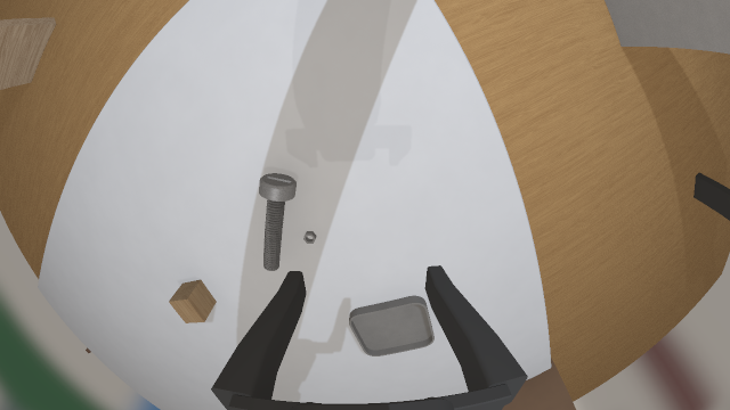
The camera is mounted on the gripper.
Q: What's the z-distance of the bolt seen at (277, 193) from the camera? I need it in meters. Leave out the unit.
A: 0.255
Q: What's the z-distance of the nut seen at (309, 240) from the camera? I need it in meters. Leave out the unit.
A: 0.315
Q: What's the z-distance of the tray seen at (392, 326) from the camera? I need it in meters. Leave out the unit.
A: 0.376
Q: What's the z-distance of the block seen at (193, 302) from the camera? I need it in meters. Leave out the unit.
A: 0.322
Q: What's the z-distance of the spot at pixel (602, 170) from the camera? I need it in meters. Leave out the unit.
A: 1.107
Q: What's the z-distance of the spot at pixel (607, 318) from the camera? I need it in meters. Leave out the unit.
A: 1.632
